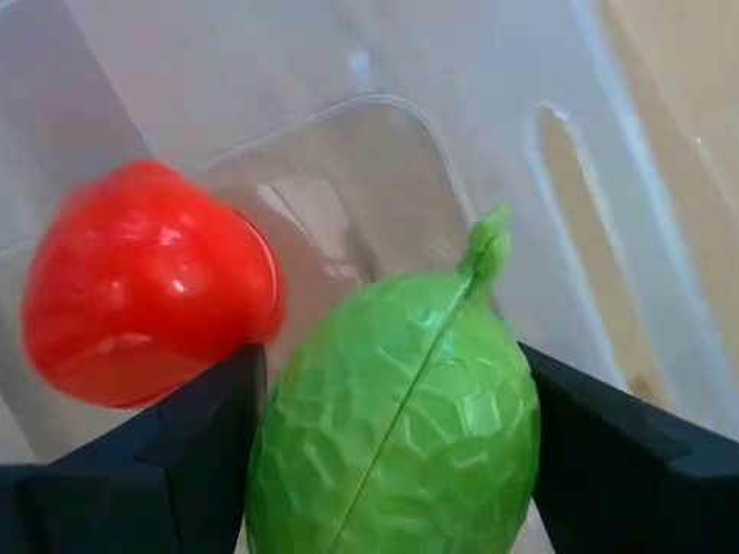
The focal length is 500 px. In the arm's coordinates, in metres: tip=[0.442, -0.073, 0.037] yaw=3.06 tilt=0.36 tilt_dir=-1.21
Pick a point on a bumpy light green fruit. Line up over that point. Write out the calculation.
Bumpy light green fruit: at (393, 402)
Where the gripper would land: (385, 365)
Offset right in the picture ≈ 0.004 m
Offset up in the picture ≈ 0.002 m
Picture right, in the arm's axes = (cos(yaw), sin(yaw)) = (cos(3.06), sin(3.06)) = (-0.997, 0.082)
Picture up, in the arm's axes = (-sin(yaw), cos(yaw)) = (-0.082, -0.997)
Move = offset right · picture right + offset up · picture up = 0.004 · (-0.997, 0.082) + 0.002 · (-0.082, -0.997) = (-0.004, -0.002) m
Target = tip + move = (0.442, -0.073) + (-0.004, -0.002) = (0.438, -0.075) m
Distance to move = √((-0.004)² + (-0.002)²) = 0.004 m
Lined up already (within 0.02 m)? 0.004 < 0.02, so yes
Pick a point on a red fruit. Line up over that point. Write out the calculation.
Red fruit: at (148, 285)
Where the gripper would land: (385, 365)
Offset right in the picture ≈ -0.051 m
Offset up in the picture ≈ 0.017 m
Picture right, in the arm's axes = (cos(yaw), sin(yaw)) = (cos(3.06), sin(3.06)) = (-0.997, 0.082)
Picture up, in the arm's axes = (-sin(yaw), cos(yaw)) = (-0.082, -0.997)
Move = offset right · picture right + offset up · picture up = -0.051 · (-0.997, 0.082) + 0.017 · (-0.082, -0.997) = (0.049, -0.021) m
Target = tip + move = (0.442, -0.073) + (0.049, -0.021) = (0.491, -0.094) m
Distance to move = √(0.049² + (-0.021)²) = 0.053 m
Lined up already (within 0.02 m)? 0.053 ≥ 0.02, so no
